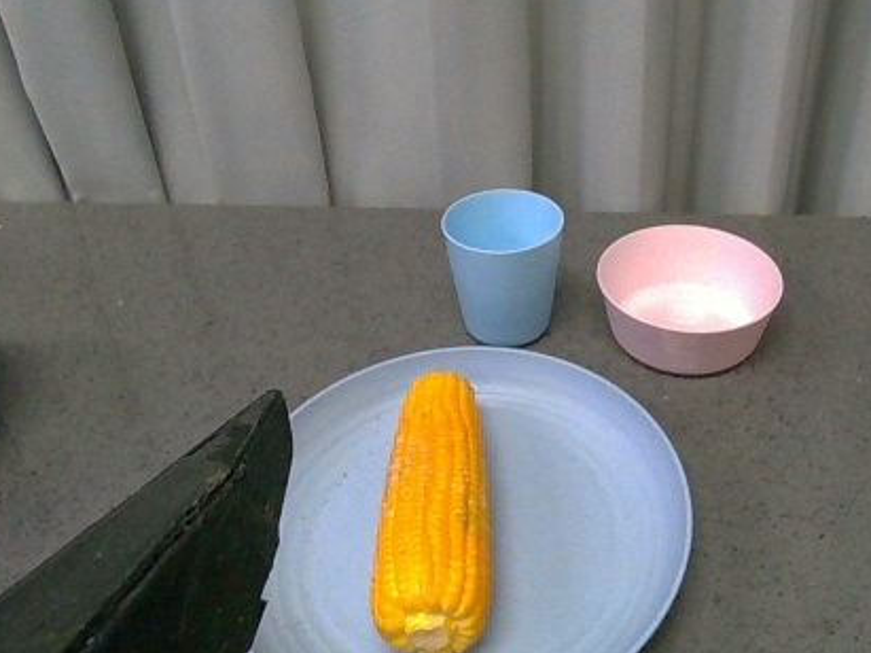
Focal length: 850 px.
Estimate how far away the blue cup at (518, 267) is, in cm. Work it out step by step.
Physical size ~ 6.4 cm
Edges: (452, 267), (556, 267)
Size in pixels = 556 - 452 = 104 px
Depth = focal length * physical size / size in pixels = 850 * 6.4 / 104 = 52.3 cm
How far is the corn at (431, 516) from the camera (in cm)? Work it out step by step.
Physical size ~ 4.8 cm
Edges: (382, 516), (488, 516)
Size in pixels = 488 - 382 = 106 px
Depth = focal length * physical size / size in pixels = 850 * 4.8 / 106 = 38.5 cm
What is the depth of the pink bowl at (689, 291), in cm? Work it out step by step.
Physical size ~ 11.2 cm
Edges: (605, 299), (778, 299)
Size in pixels = 778 - 605 = 173 px
Depth = focal length * physical size / size in pixels = 850 * 11.2 / 173 = 55.0 cm
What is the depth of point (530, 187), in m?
0.713
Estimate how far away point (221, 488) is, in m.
0.081
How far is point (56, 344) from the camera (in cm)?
55.9
